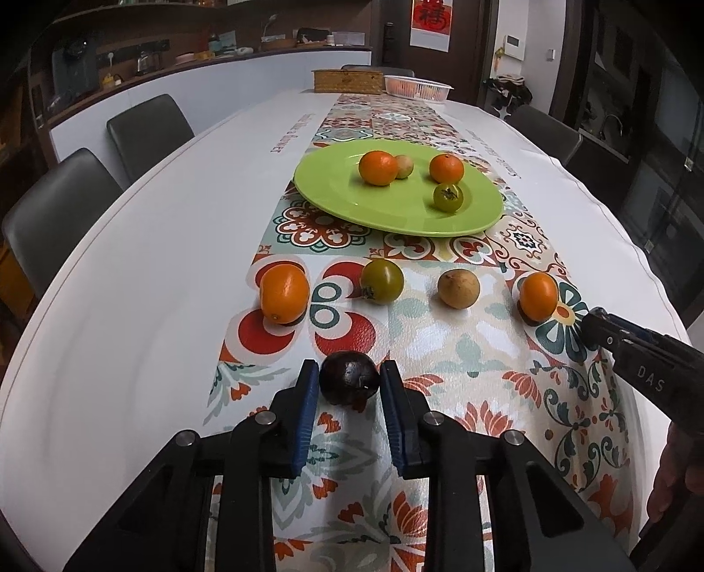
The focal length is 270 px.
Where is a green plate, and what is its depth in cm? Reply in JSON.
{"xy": [326, 177], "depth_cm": 26.1}
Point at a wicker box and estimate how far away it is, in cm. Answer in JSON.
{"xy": [328, 80], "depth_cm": 75.9}
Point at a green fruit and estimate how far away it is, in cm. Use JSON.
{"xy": [382, 279], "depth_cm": 15.9}
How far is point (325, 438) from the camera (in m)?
0.121
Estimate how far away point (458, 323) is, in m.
0.166
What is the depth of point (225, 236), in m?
0.218
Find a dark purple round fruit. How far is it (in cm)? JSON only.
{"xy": [350, 378], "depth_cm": 11.7}
